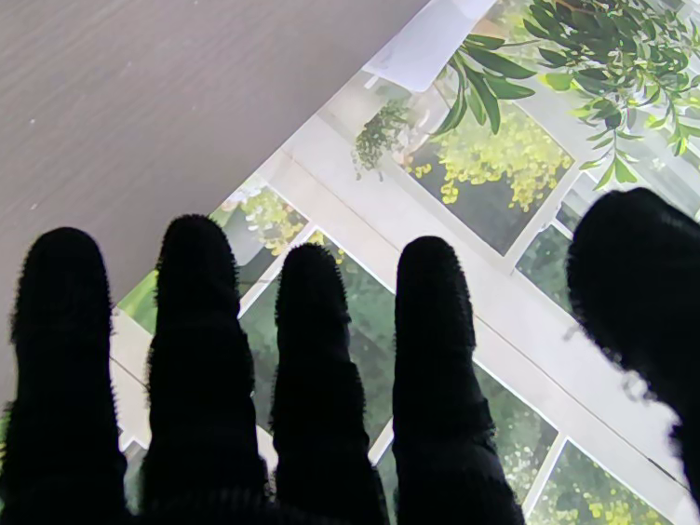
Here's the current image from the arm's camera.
> Compute the depth of the point at <46, 135> in camera coordinates.
a: 362 millimetres b: 200 millimetres c: 658 millimetres d: 110 millimetres
b
> Compute the depth of the point at <605, 433> in camera coordinates.
a: 641 millimetres b: 975 millimetres c: 1482 millimetres
a
> Compute the depth of the point at <565, 394> in camera coordinates.
a: 5590 millimetres b: 638 millimetres c: 2712 millimetres d: 1315 millimetres
b
> Compute the depth of the point at <117, 90> in camera coordinates.
a: 63 millimetres b: 222 millimetres c: 96 millimetres d: 146 millimetres
b
